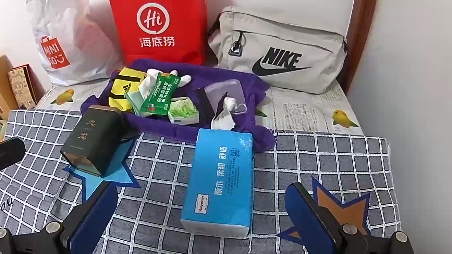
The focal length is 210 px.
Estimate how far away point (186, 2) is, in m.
0.425
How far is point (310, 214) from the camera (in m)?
0.077
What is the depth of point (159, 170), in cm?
35.4
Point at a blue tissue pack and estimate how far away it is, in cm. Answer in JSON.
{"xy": [219, 182], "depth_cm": 27.3}
